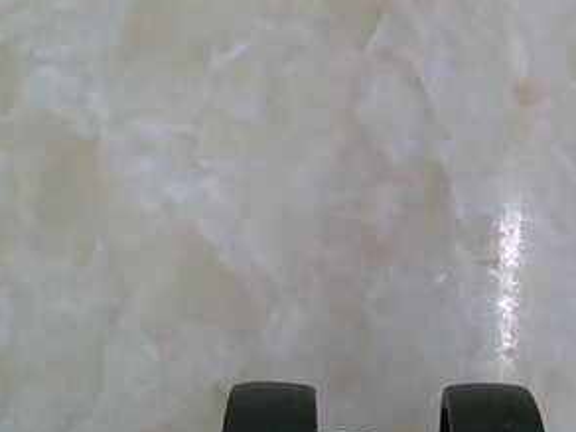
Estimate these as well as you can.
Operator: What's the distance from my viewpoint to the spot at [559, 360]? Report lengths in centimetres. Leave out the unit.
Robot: 26.9
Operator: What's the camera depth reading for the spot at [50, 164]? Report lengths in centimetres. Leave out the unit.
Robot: 33.7
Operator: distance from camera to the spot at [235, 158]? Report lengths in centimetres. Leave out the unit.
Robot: 32.3
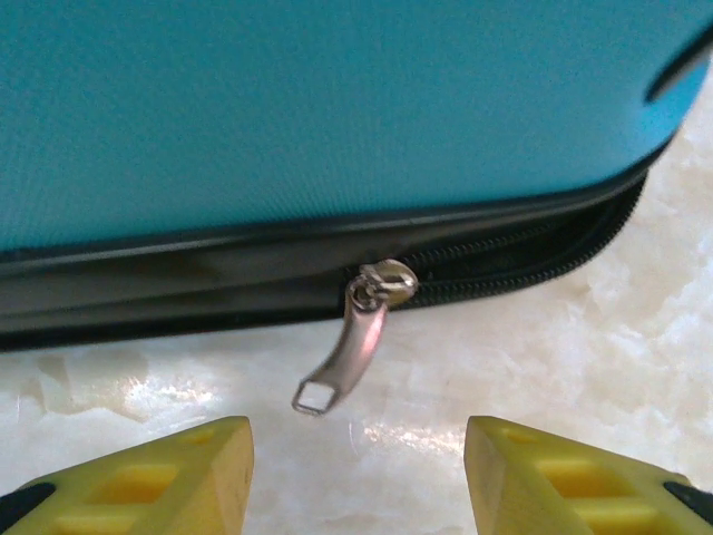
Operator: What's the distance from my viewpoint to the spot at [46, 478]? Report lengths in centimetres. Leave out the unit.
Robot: 6.6
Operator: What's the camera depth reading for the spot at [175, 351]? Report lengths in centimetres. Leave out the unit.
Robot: 17.5
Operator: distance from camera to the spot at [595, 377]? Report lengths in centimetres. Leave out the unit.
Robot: 20.8
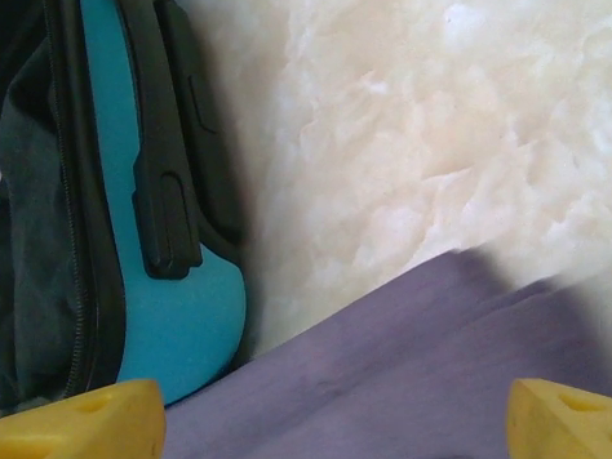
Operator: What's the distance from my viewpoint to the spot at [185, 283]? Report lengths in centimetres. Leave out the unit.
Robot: 23.4
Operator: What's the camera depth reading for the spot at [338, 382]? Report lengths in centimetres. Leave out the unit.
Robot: 22.2
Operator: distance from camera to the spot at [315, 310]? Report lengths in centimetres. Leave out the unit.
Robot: 26.0
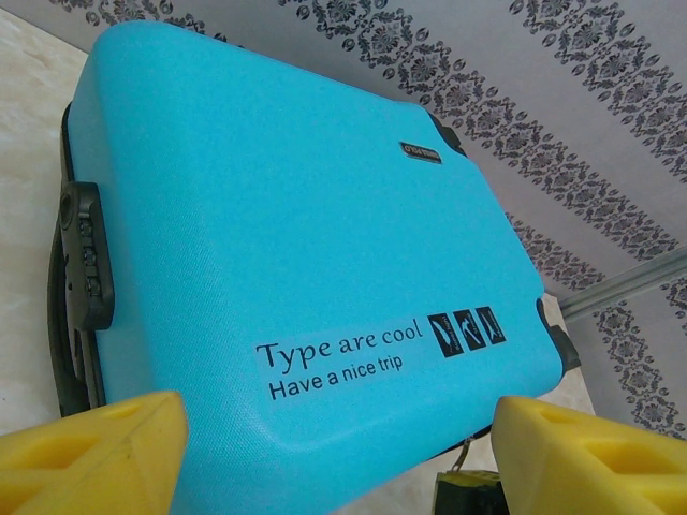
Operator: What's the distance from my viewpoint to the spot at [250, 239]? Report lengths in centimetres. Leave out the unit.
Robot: 20.7
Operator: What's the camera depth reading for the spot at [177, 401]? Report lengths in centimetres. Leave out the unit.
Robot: 8.9
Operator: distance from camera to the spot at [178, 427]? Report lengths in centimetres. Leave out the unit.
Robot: 9.0
